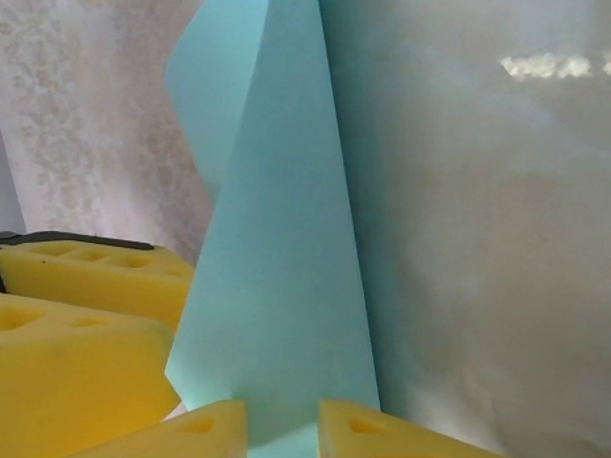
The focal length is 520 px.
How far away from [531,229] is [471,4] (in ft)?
0.105

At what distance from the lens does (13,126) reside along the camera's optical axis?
451mm

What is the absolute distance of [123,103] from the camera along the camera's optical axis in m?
0.197

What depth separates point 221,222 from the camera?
0.091 meters

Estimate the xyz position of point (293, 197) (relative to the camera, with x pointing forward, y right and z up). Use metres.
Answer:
(0.092, -0.002, 0.006)

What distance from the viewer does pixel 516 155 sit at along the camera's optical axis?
0.072 m

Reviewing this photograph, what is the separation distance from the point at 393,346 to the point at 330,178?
36 millimetres

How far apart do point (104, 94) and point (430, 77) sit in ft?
0.560

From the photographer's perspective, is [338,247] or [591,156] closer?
[591,156]

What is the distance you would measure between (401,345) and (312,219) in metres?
0.031

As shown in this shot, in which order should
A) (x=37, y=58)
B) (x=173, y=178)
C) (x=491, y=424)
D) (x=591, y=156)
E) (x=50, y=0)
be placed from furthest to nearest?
(x=37, y=58)
(x=50, y=0)
(x=173, y=178)
(x=491, y=424)
(x=591, y=156)

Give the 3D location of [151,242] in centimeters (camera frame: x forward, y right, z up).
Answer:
(21.2, -6.4, -0.5)

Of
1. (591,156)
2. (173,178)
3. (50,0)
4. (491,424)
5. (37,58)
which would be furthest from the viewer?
(37,58)

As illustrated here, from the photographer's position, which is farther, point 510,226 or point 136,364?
point 136,364

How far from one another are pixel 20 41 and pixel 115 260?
27.6 centimetres

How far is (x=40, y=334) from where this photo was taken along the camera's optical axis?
9.2 cm

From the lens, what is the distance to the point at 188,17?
137mm

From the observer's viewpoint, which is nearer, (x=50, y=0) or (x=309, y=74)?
(x=309, y=74)

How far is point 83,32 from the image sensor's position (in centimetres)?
21.4

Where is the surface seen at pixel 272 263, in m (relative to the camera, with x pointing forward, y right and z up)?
(0.094, -0.006, -0.006)

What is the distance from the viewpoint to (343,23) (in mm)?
92

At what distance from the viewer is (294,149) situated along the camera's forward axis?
0.091 m
